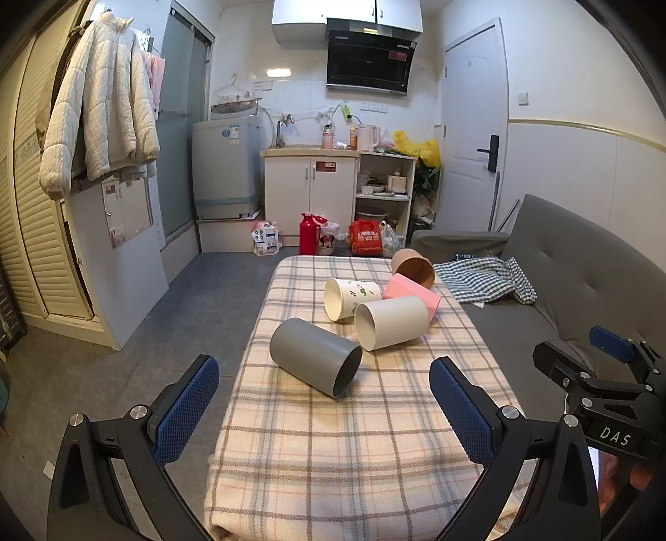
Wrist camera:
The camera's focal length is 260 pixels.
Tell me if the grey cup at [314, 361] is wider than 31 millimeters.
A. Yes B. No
A
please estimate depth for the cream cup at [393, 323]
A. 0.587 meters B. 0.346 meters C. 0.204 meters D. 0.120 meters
B
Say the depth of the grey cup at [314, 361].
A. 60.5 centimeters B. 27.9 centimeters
B
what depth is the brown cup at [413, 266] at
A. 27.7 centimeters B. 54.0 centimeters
B
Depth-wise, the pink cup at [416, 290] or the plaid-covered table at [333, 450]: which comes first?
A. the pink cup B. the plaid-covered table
B
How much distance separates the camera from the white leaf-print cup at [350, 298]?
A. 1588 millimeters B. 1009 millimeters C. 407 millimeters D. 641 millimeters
C
